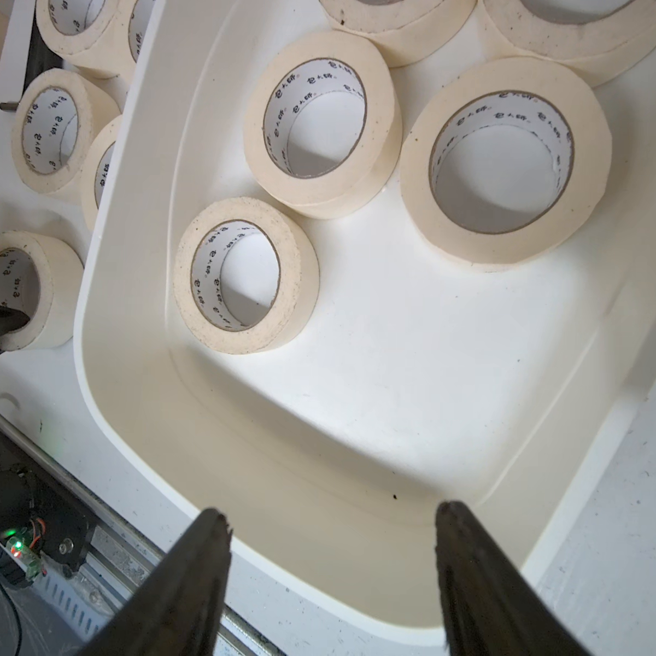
Prompt: What's the left-right and up-down distance between where the gripper is pointing and the masking-tape roll at (527, 94)? A rough figure will do.
Response: Right 115 mm, then up 104 mm.

Prompt: How far from the camera would you say the masking-tape roll at (527, 94) is? A rough figure will do.
Response: Roughly 219 mm.

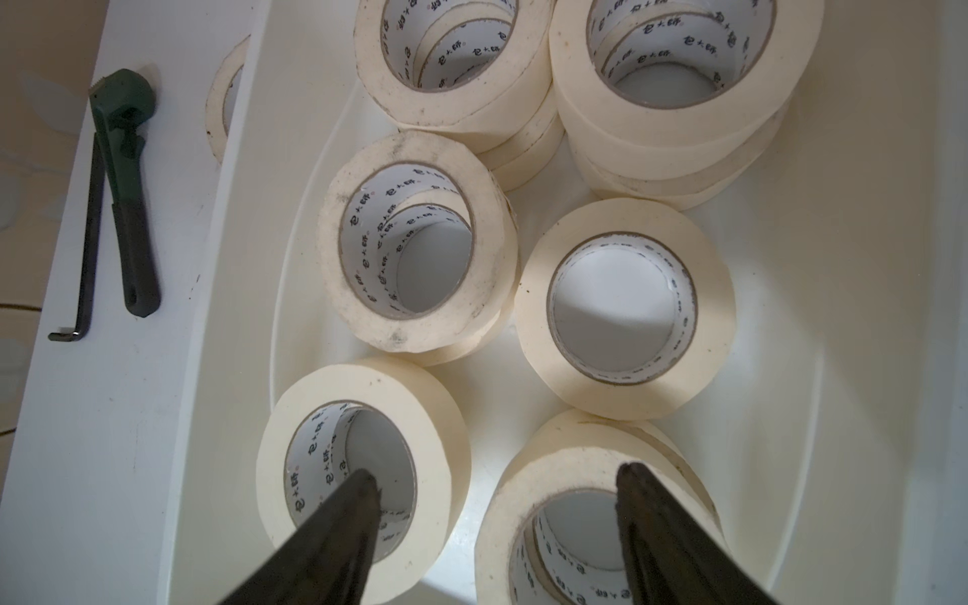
Prompt: How far from the camera would you say the roll at (378, 398) is? A rough figure will do.
Response: Roughly 180 mm.

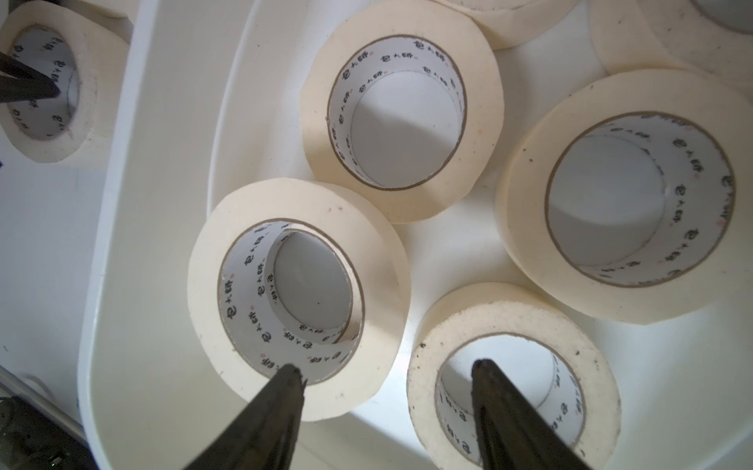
Prompt: How far from the camera would you say the cream masking-tape roll at (495, 315) is? A rough figure will do.
Response: Roughly 149 mm.

